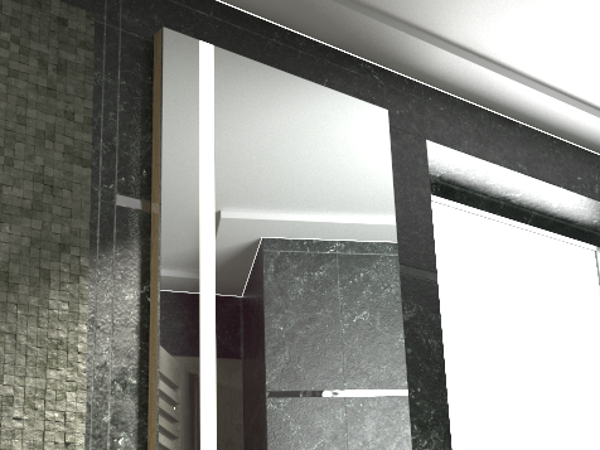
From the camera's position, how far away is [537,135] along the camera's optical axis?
3.49m

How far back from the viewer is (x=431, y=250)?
3005mm

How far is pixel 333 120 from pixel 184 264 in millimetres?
649

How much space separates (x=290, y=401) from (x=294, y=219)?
1.48 ft

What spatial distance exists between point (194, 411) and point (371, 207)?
782mm

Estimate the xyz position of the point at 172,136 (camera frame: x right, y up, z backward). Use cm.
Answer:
(-28, 20, -256)

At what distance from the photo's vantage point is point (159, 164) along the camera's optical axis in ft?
8.27

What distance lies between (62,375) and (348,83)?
1195 mm

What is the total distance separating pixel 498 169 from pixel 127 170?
128cm

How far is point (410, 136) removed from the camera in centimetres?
311

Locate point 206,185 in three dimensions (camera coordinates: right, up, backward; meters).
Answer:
(-0.21, 0.09, -2.56)

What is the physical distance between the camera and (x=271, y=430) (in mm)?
2435

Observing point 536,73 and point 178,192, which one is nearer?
point 178,192

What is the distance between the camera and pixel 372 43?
3035 mm

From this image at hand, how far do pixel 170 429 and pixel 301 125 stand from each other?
88 cm

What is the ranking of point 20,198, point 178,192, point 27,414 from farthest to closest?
1. point 178,192
2. point 20,198
3. point 27,414

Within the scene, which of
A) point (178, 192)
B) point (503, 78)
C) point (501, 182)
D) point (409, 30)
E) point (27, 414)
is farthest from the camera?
point (501, 182)

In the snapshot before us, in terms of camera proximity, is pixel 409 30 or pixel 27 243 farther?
pixel 409 30

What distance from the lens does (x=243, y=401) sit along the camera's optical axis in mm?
2418

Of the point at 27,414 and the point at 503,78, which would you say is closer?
the point at 27,414

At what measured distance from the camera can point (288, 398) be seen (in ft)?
8.17

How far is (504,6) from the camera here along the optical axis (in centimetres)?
293

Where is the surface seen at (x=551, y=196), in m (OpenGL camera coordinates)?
(0.82, 0.10, -3.53)
